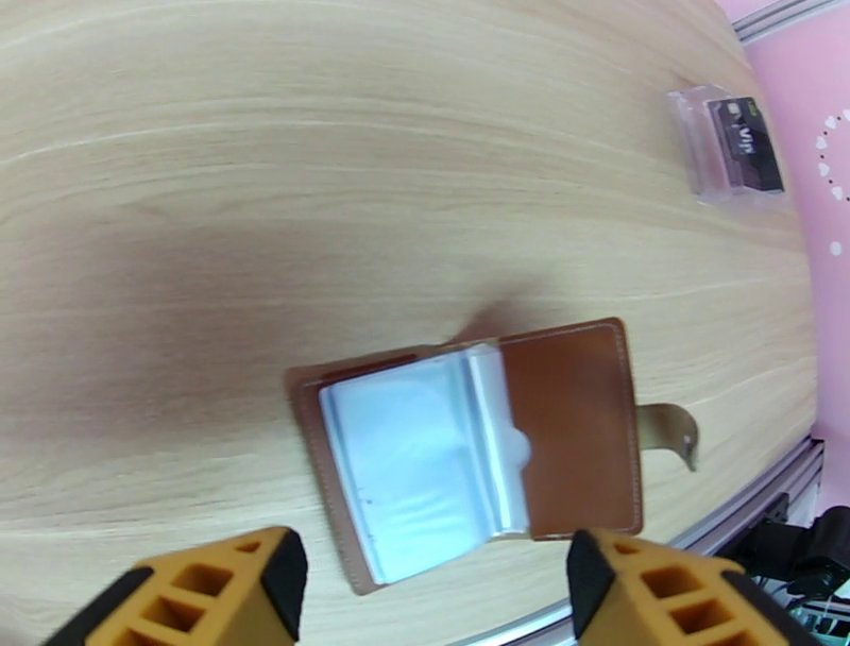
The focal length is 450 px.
In this picture, the dark credit card is left of the gripper or right?
Right
Need the left-right offset of the card holder @ <446, 449> wrt the fingertips.
Right: 0.2in
How far forward, along the gripper's axis, is the card holder @ <446, 449> from the tips of the jaws?
3.7in
